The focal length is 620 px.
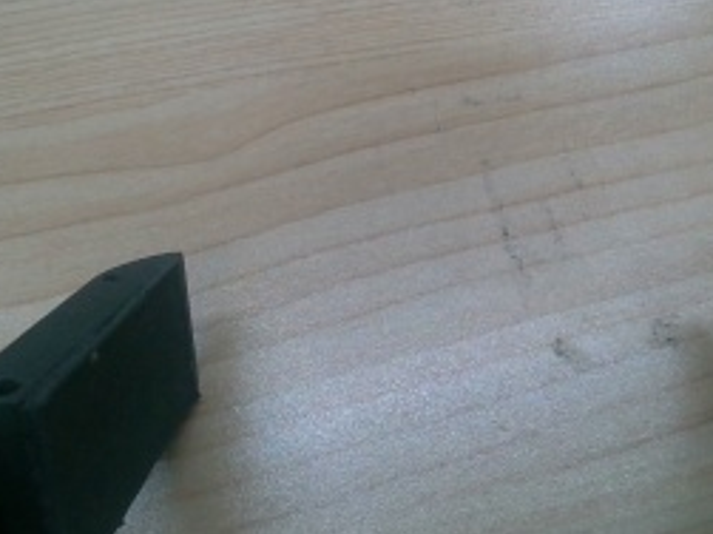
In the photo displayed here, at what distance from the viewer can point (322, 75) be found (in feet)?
0.433

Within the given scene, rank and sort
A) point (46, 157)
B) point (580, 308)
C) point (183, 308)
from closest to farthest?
point (183, 308) < point (580, 308) < point (46, 157)

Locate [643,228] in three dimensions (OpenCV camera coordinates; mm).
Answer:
(54, -7, 112)

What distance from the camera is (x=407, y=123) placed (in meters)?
0.125

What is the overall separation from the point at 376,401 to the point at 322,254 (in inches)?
1.14

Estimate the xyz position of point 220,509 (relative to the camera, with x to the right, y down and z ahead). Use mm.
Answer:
(-21, 37, 97)

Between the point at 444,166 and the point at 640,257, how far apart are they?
4.1 cm

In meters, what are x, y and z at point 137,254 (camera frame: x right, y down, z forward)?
(-0.040, -0.002, 0.117)

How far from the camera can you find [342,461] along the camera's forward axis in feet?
0.325

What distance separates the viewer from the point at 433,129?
0.408 feet

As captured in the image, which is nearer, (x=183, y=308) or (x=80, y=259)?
(x=183, y=308)

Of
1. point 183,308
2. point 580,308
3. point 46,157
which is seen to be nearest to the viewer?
point 183,308

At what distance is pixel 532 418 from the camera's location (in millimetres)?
99

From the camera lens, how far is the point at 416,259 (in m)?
0.113

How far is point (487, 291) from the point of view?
0.358ft

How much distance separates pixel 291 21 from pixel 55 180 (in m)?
0.060

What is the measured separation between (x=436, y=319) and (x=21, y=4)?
0.122m

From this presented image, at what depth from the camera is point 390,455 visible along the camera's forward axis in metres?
0.099

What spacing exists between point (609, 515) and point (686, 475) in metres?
0.014

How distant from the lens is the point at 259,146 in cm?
12.5

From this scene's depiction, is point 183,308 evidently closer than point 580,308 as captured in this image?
Yes

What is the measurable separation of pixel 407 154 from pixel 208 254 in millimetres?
43
